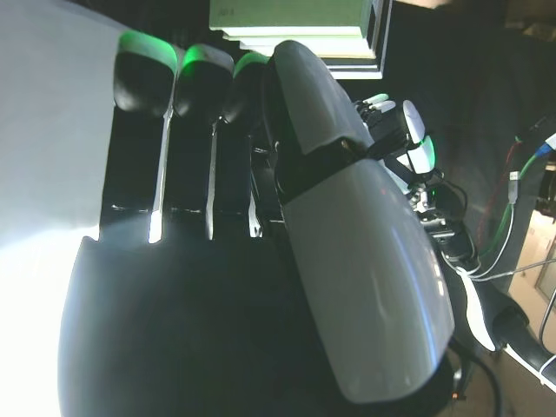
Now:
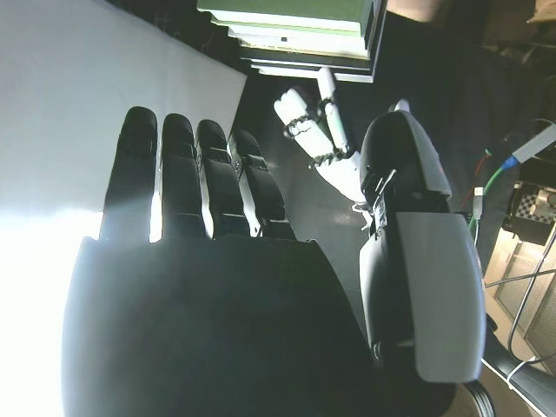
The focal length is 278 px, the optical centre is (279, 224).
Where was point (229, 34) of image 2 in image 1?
[241, 47]
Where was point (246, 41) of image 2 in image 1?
[257, 51]
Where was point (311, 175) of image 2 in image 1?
hidden
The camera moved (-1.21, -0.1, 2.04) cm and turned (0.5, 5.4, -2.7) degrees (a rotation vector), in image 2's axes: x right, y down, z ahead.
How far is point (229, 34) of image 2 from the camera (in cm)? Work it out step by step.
Same point in image 1: (241, 47)
Lens distortion: too large to triangulate
Estimated depth ≈ 30.7 cm
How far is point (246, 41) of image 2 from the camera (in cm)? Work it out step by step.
Same point in image 1: (257, 51)
Lens distortion: small
Without the rotation = (257, 51) rotated by (-0.5, -5.4, 2.7) degrees = (239, 51)
Shift in y = 51 − 41 = 10 px
Pixels from centre = 51 − 224 = -173 px
Depth = (focal length × move down − pixels from centre × move ahead) ÷ shift = (278 × (-0.1) − (-173) × 2.04) ÷ 10 = (-27.8 − (-352.92)) ÷ 10 = 325.12 ÷ 10 = 32.5 cm
